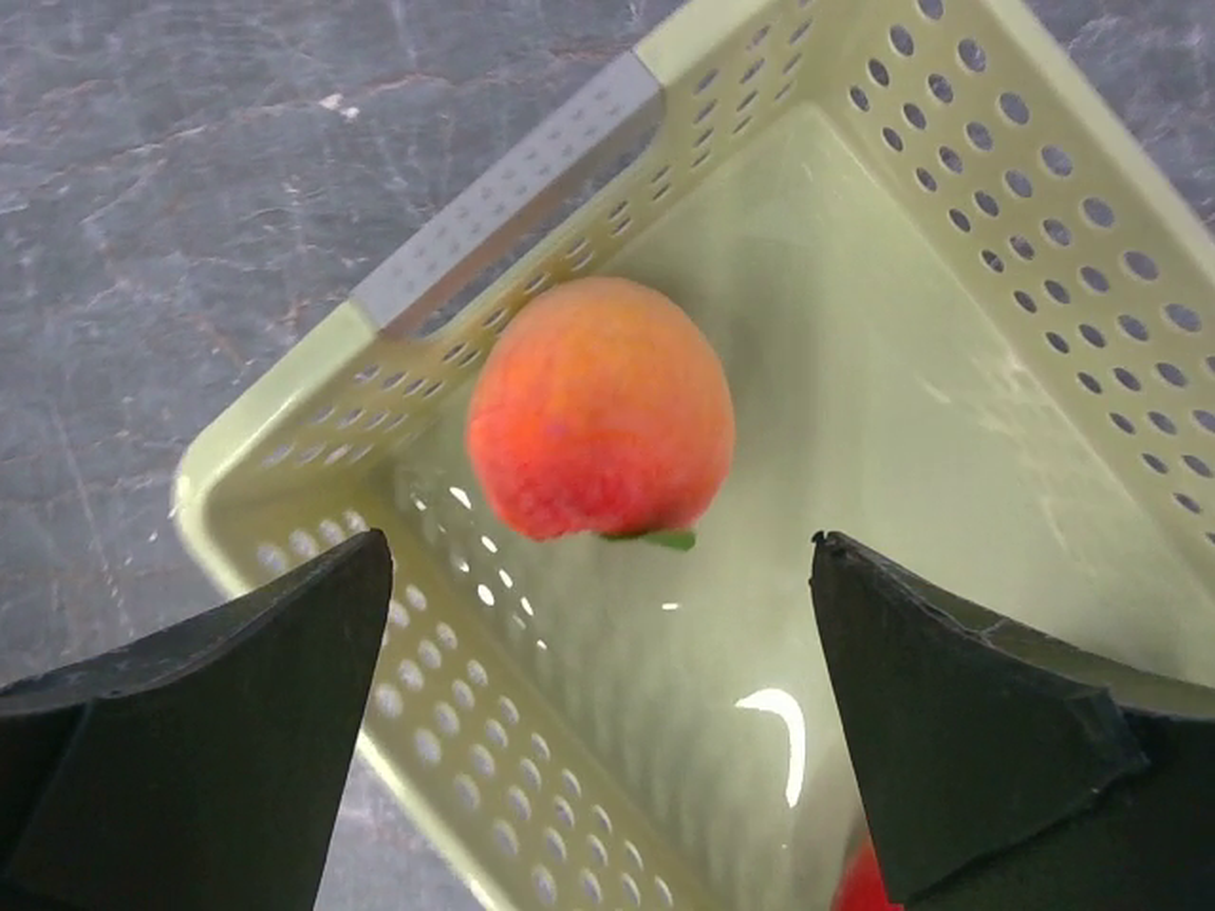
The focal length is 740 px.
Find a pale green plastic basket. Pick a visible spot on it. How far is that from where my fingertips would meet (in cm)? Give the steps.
Where the fingertips would meet: pixel (598, 541), depth ≈ 14.9 cm
Pale green plastic basket: pixel (946, 283), depth ≈ 23.2 cm
Forward = object depth - fingertip depth = 23.2 - 14.9 = 8.3 cm
Right of the fingertips ≈ 10.9 cm
Down from the fingertips ≈ -7.2 cm
Total distance = sqrt(forward^2 + right^2 + down^2) = sqrt(8.3^2 + 10.9^2 + (-7.2)^2) = 15.5 cm
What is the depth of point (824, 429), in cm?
23.8
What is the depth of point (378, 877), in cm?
25.6
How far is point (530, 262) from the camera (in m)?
0.192
